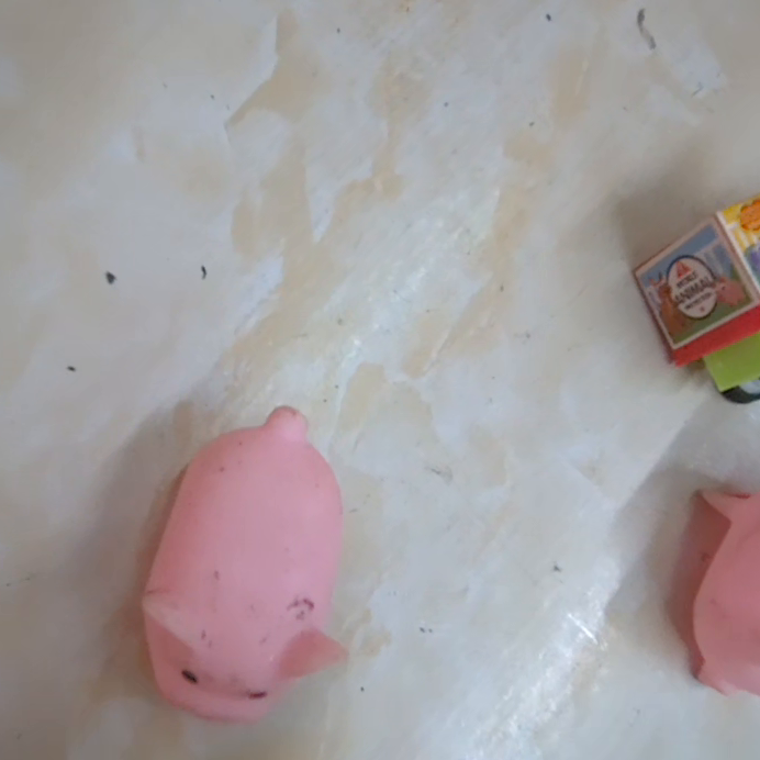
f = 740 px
Operator: Which way sideways should the pink pig move so that it sits halfway across the photo horizontally? Format: JSON
Robot: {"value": "right"}
Operator: Is the pink pig wider than a width of 0.02 m? Format: JSON
Robot: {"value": true}
